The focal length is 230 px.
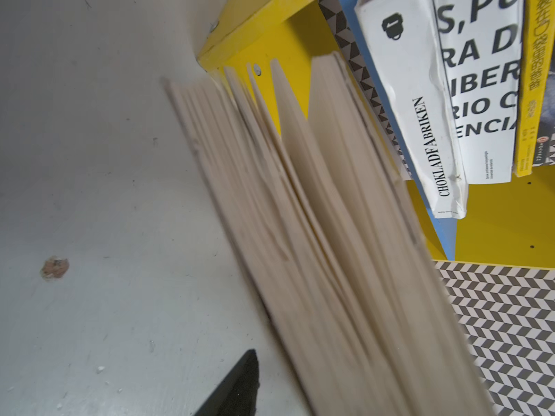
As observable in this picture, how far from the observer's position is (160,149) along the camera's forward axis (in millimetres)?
196

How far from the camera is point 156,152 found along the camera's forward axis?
0.637 ft

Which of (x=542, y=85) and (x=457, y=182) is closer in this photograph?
(x=542, y=85)

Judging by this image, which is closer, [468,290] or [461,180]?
[461,180]

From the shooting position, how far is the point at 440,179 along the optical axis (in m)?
0.206

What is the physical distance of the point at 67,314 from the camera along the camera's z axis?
0.517 feet

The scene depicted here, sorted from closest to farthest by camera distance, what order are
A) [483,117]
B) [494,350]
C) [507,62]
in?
[507,62], [483,117], [494,350]

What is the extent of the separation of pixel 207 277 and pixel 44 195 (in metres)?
0.113

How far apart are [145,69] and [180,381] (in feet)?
0.745

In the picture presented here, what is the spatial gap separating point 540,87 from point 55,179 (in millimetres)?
299

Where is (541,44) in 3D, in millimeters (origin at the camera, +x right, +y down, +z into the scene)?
(145, -86, 112)

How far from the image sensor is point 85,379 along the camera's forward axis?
161 mm

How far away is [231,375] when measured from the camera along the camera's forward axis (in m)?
0.081

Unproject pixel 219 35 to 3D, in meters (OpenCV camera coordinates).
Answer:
(-0.045, -0.130, 0.206)

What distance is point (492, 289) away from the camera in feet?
1.815

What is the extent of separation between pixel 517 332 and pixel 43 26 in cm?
92.0

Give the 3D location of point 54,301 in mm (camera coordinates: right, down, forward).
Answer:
(-127, 51, 155)

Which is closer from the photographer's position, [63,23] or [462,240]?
[63,23]

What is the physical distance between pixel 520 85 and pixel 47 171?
28.7 centimetres

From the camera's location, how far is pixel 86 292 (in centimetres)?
16.4

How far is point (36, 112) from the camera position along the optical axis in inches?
6.09

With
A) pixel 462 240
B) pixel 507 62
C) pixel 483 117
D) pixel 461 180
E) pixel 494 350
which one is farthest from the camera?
pixel 494 350
